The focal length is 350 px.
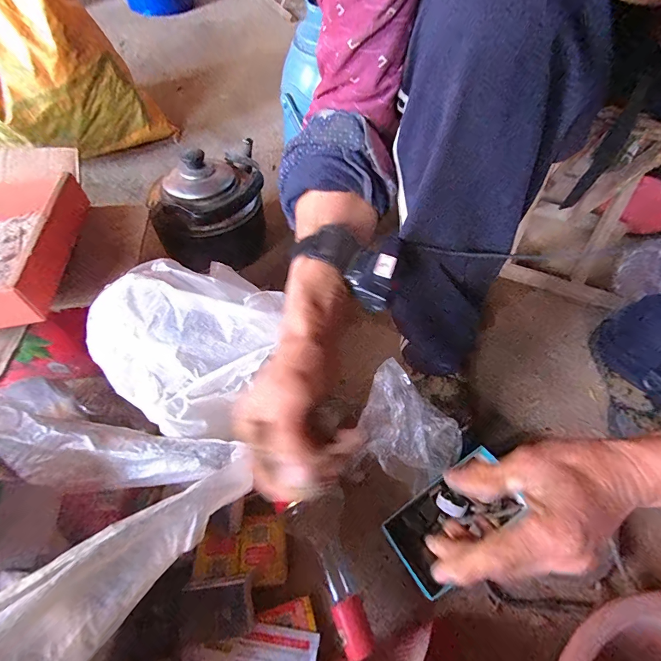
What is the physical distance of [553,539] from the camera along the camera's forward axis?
0.233m

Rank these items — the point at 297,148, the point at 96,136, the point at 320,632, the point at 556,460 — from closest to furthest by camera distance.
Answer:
the point at 556,460 → the point at 297,148 → the point at 320,632 → the point at 96,136

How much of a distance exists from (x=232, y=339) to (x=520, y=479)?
11.17 inches

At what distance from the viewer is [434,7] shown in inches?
8.66

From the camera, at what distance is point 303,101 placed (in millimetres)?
521

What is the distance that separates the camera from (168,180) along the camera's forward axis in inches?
23.93

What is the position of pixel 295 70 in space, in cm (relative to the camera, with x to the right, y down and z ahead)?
(-5.0, -37.6, 51.2)

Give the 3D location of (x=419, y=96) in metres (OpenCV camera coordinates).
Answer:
(0.065, -0.171, 0.259)

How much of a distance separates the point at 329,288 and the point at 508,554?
0.239 meters

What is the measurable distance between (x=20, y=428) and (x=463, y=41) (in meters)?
0.516

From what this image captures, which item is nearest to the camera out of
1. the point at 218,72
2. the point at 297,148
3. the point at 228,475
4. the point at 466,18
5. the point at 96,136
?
the point at 466,18

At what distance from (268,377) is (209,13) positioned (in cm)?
180.1

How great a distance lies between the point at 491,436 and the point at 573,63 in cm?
47.4

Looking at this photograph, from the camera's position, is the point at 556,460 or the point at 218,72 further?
the point at 218,72

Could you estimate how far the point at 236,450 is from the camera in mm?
352

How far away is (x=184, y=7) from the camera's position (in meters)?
1.417

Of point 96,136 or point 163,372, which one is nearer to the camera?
point 163,372

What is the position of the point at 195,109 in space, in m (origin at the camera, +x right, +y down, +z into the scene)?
(-0.405, -0.662, 1.059)

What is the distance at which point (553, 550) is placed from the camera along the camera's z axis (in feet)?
0.771

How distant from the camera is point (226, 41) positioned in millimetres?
1359

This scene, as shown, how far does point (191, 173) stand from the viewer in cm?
59.3

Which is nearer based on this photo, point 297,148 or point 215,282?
point 297,148

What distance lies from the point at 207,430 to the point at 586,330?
67.8 cm
